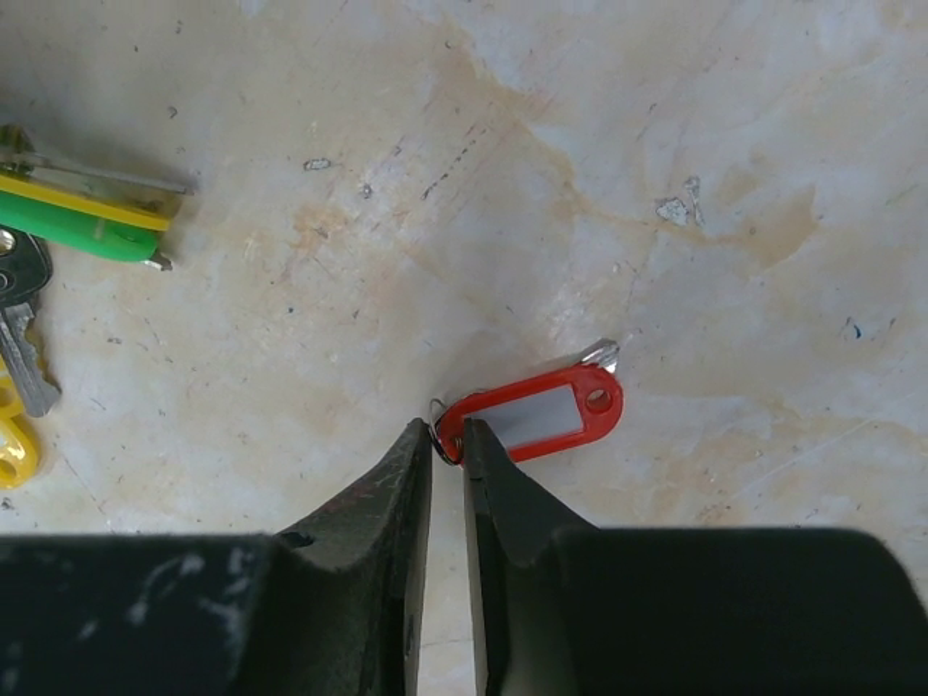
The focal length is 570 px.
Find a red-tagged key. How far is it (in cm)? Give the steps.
Position in the image: (561, 409)
Edge pixels: (520, 381), (550, 452)
Size in the image = sqrt((550 - 520)^2 + (452 - 381)^2) = 77 px
Real size: about 2.2 cm
Distance from the camera = focal length * real size / size in the image = 570 * 2.2 / 77 = 16.3 cm
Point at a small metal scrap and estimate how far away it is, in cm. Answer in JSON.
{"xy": [321, 163], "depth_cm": 13.4}
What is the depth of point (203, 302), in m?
0.145
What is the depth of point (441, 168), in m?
0.134
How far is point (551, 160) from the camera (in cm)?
13.3
